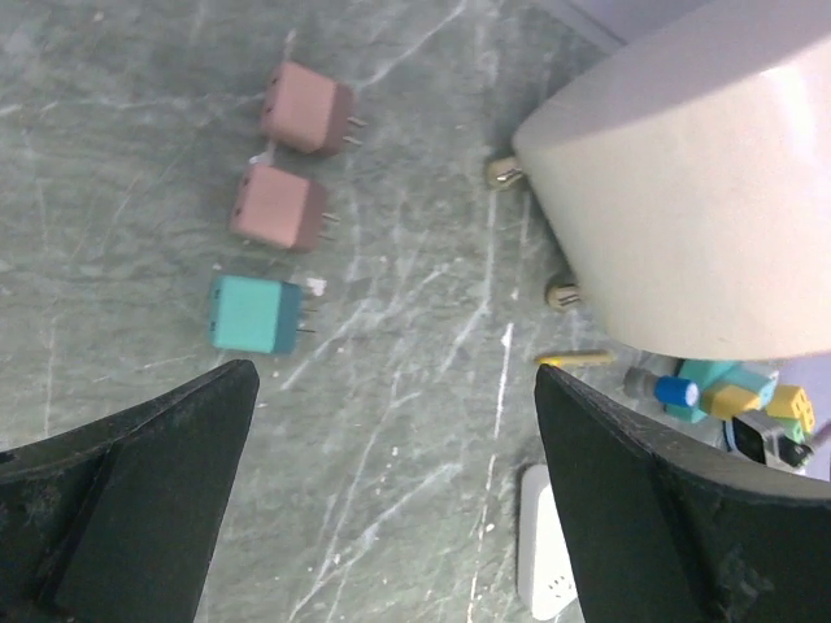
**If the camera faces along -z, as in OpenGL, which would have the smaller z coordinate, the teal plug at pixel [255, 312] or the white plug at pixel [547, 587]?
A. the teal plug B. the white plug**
B

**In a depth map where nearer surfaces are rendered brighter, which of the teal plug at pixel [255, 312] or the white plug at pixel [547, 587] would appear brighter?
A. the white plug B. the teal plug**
B

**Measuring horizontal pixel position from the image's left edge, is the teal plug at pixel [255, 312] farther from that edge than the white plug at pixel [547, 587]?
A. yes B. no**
B

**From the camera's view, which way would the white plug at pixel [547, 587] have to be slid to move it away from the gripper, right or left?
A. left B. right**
B

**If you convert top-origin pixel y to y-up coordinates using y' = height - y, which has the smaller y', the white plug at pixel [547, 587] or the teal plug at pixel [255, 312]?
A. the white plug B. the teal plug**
A

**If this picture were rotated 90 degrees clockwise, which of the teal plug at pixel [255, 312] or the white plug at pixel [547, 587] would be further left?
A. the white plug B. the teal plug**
A

